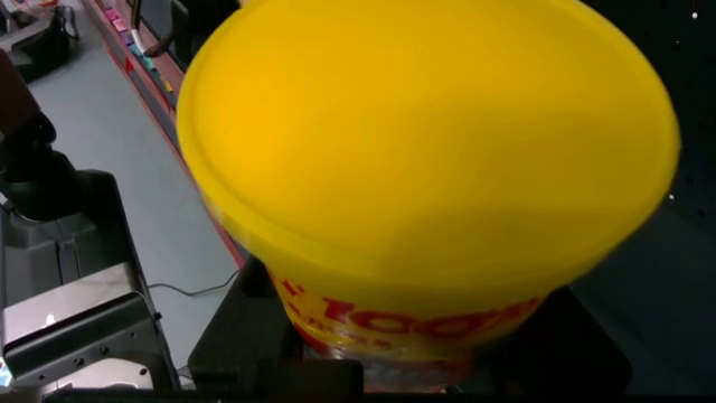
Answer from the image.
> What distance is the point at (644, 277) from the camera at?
Roughly 31.4 cm.
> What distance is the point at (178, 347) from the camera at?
Roughly 122.2 cm.
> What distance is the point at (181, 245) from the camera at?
Roughly 144.0 cm.
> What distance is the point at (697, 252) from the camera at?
Roughly 32.7 cm.
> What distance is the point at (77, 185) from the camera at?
Roughly 53.2 cm.
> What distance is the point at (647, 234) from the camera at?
Roughly 34.0 cm.
